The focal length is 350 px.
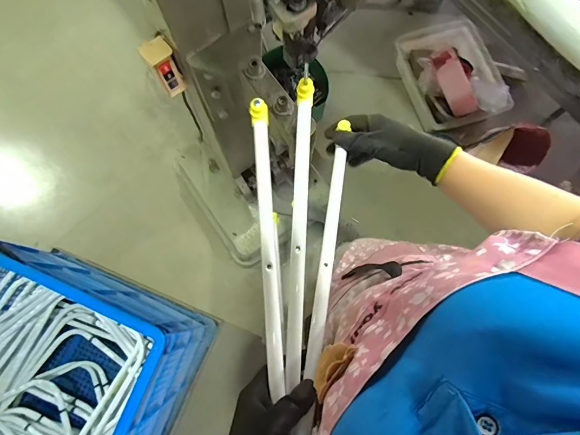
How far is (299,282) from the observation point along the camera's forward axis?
1.285 ft

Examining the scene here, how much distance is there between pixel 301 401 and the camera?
1.103 feet

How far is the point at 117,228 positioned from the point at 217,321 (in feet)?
1.926

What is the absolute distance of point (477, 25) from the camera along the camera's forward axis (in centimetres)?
159.9

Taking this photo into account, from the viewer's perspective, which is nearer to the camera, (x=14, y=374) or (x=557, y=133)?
(x=14, y=374)

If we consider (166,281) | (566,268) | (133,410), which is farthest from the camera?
(166,281)

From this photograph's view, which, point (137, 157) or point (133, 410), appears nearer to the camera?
point (133, 410)

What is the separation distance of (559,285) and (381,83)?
163.0cm

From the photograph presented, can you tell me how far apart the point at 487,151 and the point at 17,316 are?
1674 mm

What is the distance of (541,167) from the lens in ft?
5.145

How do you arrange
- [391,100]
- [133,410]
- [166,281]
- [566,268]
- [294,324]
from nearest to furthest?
1. [566,268]
2. [294,324]
3. [133,410]
4. [166,281]
5. [391,100]

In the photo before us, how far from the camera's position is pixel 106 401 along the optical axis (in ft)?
3.642

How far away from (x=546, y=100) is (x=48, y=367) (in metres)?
2.353

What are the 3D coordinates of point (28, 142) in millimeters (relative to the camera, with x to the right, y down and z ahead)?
(-1191, -344, 1593)

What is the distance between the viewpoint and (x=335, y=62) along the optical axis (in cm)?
166.5

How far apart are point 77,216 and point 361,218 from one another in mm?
1385

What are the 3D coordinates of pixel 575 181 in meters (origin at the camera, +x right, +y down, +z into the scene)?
(1.246, -0.157, 1.527)

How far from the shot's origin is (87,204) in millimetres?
1520

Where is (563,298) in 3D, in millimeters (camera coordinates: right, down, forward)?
(150, 44, 192)

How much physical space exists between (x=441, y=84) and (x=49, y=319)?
178.8cm

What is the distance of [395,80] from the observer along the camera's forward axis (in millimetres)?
1684

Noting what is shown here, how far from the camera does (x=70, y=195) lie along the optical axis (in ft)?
5.108

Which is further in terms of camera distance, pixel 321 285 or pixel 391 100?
pixel 391 100
